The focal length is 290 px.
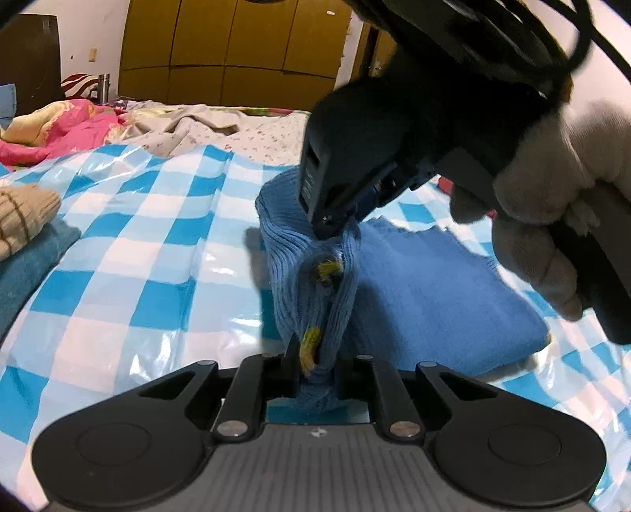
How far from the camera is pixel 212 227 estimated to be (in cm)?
29.7

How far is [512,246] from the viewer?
8.3 centimetres

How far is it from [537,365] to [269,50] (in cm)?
221.7

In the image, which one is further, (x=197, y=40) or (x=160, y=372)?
(x=197, y=40)

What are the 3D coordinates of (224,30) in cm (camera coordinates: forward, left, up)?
(142.9, 64.9, 167.5)

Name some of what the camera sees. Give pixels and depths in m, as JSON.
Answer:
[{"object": "blue-and-white checked plastic sheet", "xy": [150, 252], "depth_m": 0.250}, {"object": "wooden wardrobe", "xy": [236, 51], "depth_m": 1.553}, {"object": "small blue knitted sweater", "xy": [426, 291], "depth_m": 0.250}]

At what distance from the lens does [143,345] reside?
0.173m

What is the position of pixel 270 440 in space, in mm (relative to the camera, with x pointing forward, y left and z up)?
(56, 11, -37)

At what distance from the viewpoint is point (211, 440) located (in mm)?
57

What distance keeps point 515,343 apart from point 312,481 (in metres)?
0.238

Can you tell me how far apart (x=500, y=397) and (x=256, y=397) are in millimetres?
68

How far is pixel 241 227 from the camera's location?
1.030 feet

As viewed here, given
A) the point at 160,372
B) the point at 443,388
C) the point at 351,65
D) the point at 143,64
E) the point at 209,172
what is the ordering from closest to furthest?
the point at 443,388, the point at 160,372, the point at 209,172, the point at 143,64, the point at 351,65

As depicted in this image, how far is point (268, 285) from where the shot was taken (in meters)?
0.252

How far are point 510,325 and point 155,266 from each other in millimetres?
330

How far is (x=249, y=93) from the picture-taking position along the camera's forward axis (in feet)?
5.806

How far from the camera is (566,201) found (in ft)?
0.198

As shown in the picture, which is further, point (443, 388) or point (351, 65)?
point (351, 65)
